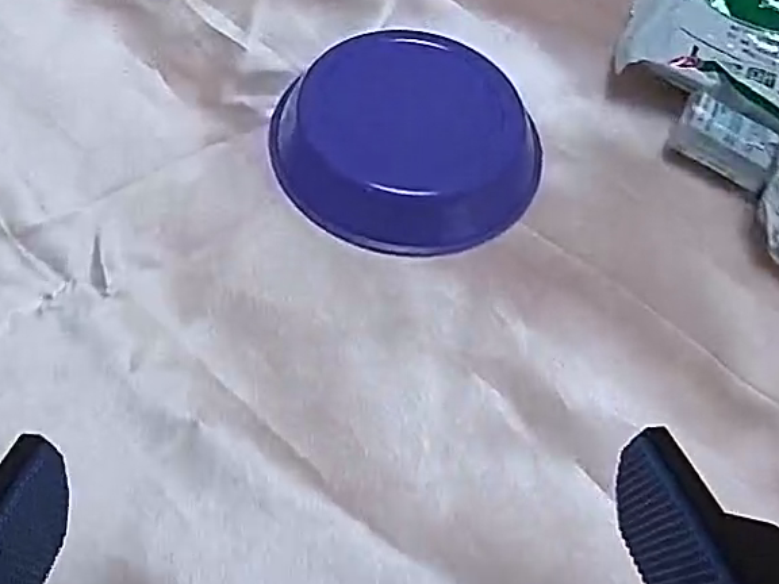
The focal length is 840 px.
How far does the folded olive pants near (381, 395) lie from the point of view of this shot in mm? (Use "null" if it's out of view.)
null
